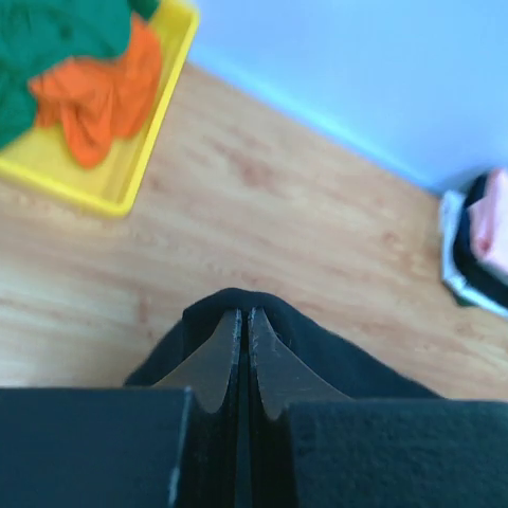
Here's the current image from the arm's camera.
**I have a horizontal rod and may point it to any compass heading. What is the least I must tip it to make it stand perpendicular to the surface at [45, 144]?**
89°.

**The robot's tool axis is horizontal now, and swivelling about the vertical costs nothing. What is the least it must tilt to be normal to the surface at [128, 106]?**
79°.

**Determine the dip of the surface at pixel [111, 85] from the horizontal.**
41°.

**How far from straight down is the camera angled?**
34°.

